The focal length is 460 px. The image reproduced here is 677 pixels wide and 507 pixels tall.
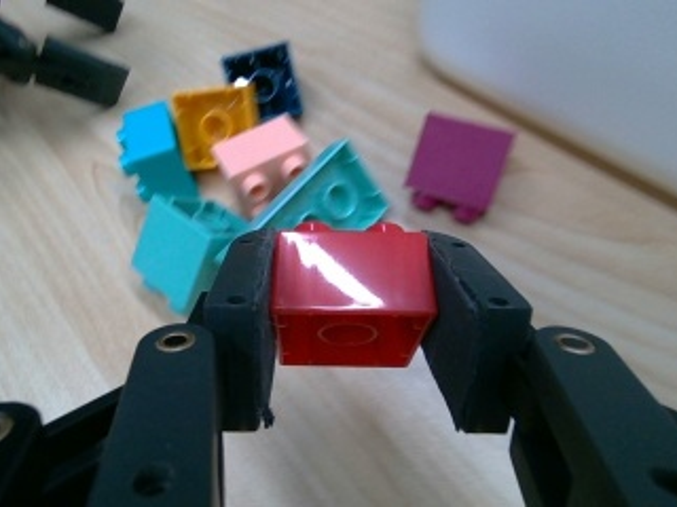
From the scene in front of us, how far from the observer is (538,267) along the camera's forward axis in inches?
6.52

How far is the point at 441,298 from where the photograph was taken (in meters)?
0.09

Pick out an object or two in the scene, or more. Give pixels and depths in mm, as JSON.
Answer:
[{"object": "teal plate", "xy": [335, 195], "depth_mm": 170}, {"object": "pink brick", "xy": [261, 155], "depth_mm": 164}, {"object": "white bin", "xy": [606, 96], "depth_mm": 162}, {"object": "magenta brick", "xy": [455, 161], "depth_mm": 166}, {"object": "red brick", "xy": [354, 296], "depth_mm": 95}, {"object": "light blue brick", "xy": [149, 142], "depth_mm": 173}]

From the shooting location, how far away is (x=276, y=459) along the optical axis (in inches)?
5.29

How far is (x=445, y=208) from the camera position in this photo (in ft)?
0.60

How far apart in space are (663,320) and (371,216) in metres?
0.10

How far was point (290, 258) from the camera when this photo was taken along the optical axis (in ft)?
0.32

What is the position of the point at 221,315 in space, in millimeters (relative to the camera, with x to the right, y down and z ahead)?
(-19, 10, 75)

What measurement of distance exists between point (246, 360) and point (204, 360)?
1.1 cm

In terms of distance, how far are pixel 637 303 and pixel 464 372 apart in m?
0.10

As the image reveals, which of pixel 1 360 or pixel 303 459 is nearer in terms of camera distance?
pixel 303 459

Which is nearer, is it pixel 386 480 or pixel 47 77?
pixel 386 480

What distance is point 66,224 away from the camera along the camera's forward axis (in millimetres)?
194

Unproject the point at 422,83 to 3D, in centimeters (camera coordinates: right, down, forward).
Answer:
(4.1, -8.4, 22.9)

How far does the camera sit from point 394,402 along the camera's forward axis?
142 millimetres

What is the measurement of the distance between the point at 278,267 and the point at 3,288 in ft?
0.48

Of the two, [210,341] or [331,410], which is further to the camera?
[331,410]

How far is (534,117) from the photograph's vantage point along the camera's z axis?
0.629ft
